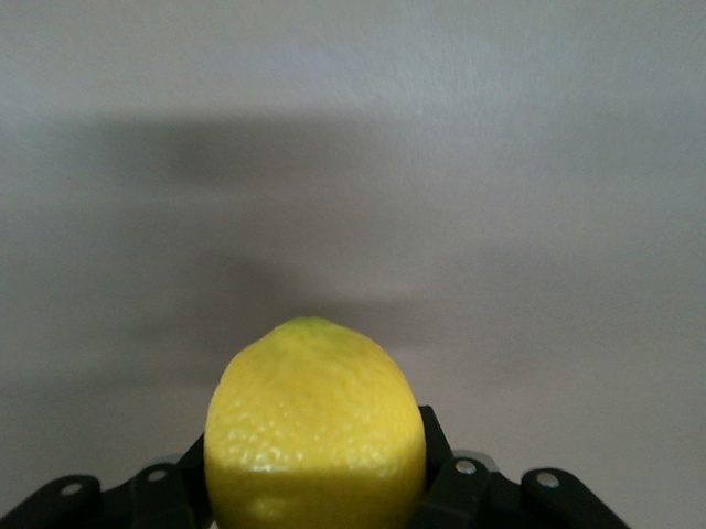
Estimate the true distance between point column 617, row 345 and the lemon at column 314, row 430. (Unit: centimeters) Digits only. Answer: 21.6
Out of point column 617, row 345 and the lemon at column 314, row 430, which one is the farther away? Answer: point column 617, row 345
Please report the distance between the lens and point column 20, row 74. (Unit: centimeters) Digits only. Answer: 19.0
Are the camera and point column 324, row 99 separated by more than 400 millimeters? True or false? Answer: false
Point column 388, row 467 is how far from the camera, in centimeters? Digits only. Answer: 10.2
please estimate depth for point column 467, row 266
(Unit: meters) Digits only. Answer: 0.226
